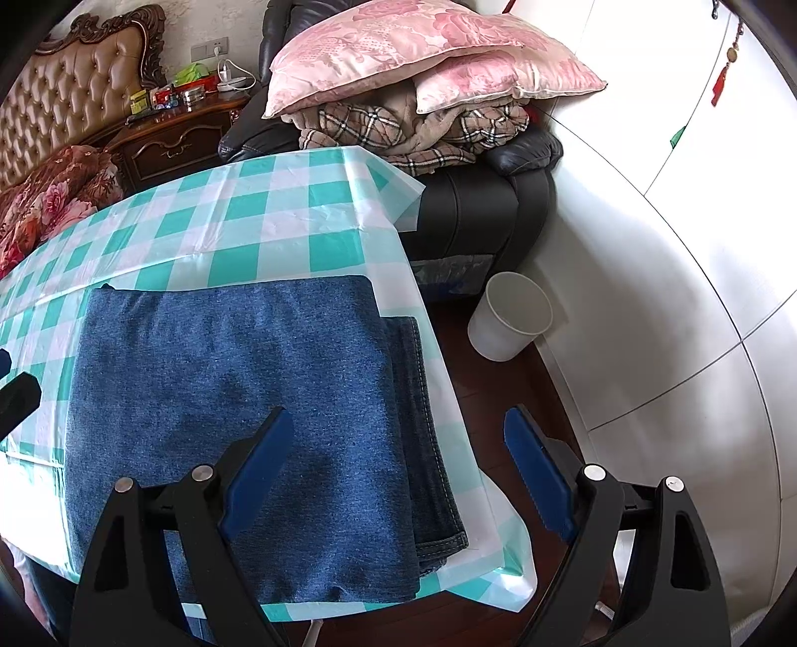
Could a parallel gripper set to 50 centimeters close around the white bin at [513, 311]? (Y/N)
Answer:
Y.
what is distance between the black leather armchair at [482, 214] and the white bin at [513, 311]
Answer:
About 35.7 centimeters.
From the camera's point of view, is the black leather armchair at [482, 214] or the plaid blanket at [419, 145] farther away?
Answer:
The black leather armchair.
